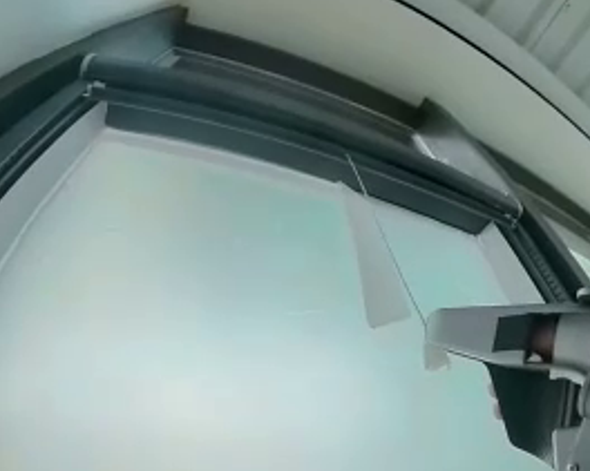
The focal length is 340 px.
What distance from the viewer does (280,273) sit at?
0.376 meters

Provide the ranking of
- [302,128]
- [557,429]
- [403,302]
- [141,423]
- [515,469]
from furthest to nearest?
[302,128] → [403,302] → [515,469] → [141,423] → [557,429]

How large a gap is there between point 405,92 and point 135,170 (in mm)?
1026

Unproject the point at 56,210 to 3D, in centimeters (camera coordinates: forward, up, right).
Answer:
(35.0, 3.9, -26.1)

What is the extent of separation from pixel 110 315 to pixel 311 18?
1.076 metres

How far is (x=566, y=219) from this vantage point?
4.622 feet

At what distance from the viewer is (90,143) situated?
459 mm

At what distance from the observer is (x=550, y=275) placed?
0.500m

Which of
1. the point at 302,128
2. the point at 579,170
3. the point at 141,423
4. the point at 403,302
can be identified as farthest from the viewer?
the point at 579,170

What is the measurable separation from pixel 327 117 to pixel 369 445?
0.466 metres

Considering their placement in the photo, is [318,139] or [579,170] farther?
[579,170]

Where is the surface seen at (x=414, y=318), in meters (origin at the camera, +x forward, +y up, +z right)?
(0.393, -0.099, 0.149)

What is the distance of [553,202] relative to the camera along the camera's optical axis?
54.50 inches

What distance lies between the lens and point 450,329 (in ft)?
0.596

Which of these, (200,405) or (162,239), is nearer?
(200,405)

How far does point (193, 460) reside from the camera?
0.200 metres

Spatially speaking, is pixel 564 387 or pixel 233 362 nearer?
pixel 564 387

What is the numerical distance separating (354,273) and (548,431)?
0.982 ft

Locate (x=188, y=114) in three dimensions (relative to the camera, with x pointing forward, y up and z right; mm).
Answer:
(495, 176, -152)

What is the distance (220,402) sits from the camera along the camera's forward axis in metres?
0.241

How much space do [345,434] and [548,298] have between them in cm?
46.5

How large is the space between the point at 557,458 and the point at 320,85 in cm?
116.6

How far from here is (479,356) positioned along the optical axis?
161 millimetres
